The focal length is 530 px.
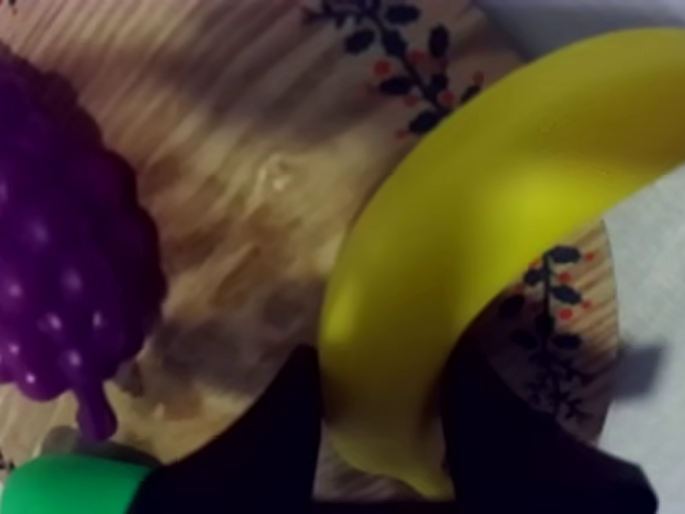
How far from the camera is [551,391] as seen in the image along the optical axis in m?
0.152

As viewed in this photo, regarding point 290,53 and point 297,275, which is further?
point 297,275

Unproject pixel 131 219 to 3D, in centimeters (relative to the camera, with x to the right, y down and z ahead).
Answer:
(-6.1, -1.1, 14.5)

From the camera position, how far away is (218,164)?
0.144m

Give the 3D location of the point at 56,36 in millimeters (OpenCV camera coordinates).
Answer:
(-89, -68, 136)

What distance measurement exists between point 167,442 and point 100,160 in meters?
0.123

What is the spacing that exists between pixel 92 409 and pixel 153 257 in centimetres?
5.2

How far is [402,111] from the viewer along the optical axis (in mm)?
131

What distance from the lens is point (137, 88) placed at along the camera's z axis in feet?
0.454

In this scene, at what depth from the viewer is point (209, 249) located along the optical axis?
6.23 inches

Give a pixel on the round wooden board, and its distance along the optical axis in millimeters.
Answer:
(259, 164), 143 millimeters

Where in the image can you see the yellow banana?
[518,205]

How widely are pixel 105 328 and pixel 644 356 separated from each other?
16.7 centimetres

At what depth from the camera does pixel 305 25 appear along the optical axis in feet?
0.407

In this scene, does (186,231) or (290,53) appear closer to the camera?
(290,53)

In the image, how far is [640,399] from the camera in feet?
0.515

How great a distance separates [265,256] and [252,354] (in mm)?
38

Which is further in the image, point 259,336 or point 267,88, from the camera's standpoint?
point 259,336

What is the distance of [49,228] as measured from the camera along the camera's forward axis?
12.4 centimetres
